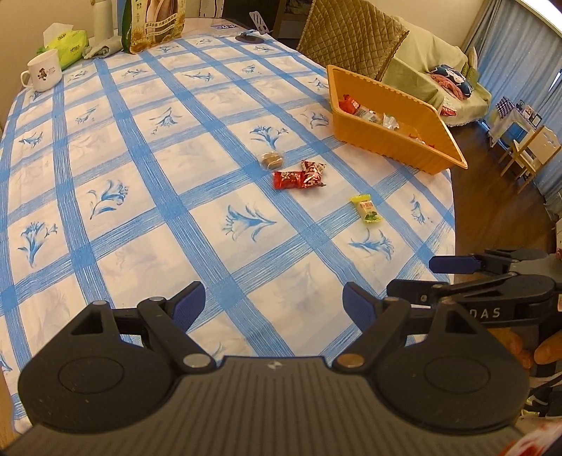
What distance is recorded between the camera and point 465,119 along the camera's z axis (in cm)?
239.9

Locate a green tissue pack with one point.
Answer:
(69, 44)

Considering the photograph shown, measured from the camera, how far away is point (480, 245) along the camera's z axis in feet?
4.930

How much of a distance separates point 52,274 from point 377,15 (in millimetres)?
1173

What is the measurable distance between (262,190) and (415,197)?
25.0cm

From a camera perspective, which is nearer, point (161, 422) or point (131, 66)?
point (161, 422)

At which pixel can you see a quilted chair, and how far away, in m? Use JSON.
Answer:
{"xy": [351, 35], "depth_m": 0.829}

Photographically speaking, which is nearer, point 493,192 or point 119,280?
point 119,280

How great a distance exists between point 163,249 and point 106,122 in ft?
0.866

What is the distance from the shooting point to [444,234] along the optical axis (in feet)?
1.148

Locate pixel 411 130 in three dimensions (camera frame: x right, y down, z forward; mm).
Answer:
(312, -208, 512)

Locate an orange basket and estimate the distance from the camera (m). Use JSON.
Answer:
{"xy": [393, 141], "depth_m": 0.378}

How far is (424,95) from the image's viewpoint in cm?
156.4

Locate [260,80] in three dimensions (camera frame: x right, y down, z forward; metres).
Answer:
(-0.028, -0.292, 0.487)

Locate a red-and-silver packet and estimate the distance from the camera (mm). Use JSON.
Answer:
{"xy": [312, 172], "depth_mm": 333}

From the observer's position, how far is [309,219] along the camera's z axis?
31.0 cm

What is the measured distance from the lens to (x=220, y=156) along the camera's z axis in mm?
339

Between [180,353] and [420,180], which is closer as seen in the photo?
[180,353]

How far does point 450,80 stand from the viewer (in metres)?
2.024

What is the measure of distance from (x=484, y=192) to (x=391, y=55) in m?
1.985

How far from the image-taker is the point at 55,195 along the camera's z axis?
252 mm

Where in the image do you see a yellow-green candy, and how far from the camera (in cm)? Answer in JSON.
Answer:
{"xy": [367, 209], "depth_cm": 32.3}

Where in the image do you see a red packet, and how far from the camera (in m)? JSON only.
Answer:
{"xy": [288, 180], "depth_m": 0.318}
